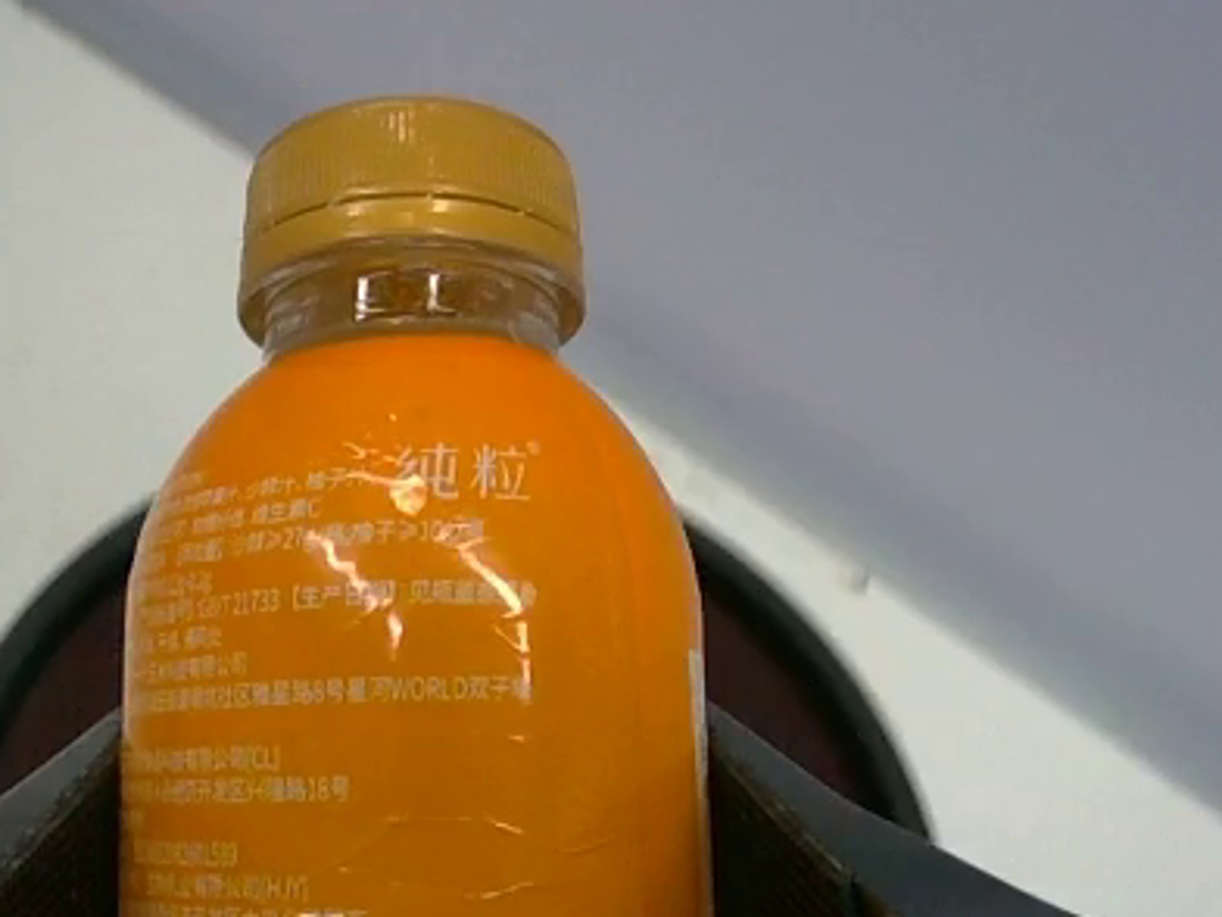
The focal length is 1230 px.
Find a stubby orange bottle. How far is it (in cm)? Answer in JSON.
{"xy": [419, 787], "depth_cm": 10.1}
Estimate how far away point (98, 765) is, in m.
0.12
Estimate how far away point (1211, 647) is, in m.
0.54
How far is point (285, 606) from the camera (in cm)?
10.8
